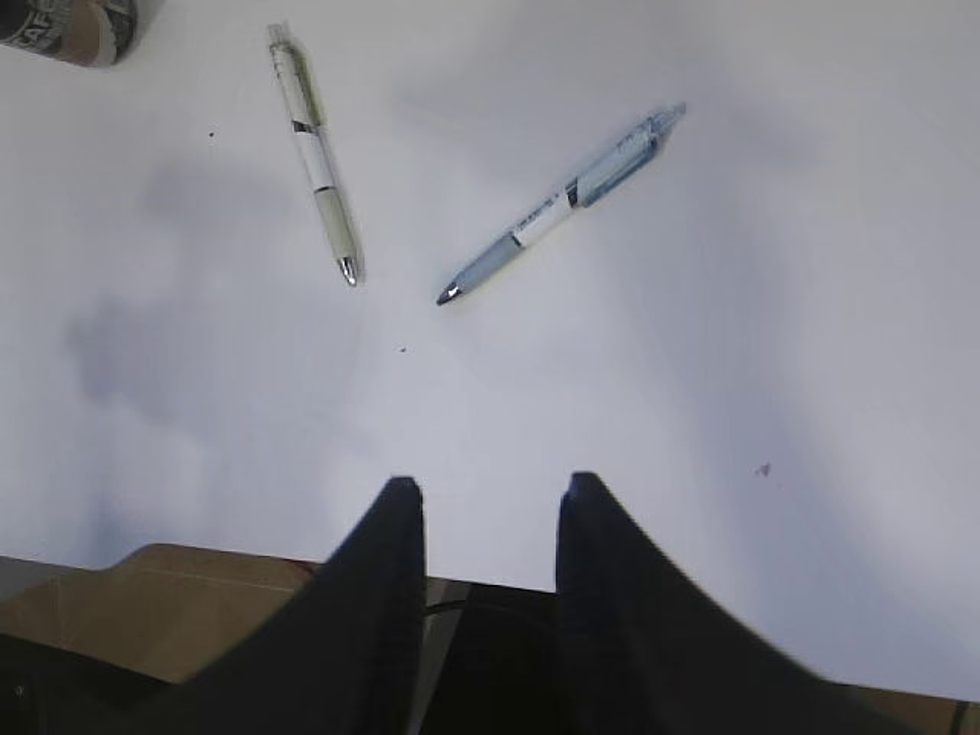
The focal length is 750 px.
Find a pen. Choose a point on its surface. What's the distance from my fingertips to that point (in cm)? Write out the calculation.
Where the fingertips would meet: pixel (486, 495), depth ≈ 12.1 cm
Pen: pixel (637, 149), depth ≈ 34.7 cm
Ahead = object depth - fingertip depth = 34.7 - 12.1 = 22.6 cm
Right of the fingertips ≈ 6.8 cm
Down from the fingertips ≈ -11.2 cm
Distance = √(ahead² + right² + down²) = √(22.6² + 6.8² + (-11.2)²) = 26.1 cm
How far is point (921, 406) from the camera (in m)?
0.321
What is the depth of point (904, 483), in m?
0.327
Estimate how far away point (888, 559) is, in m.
0.332
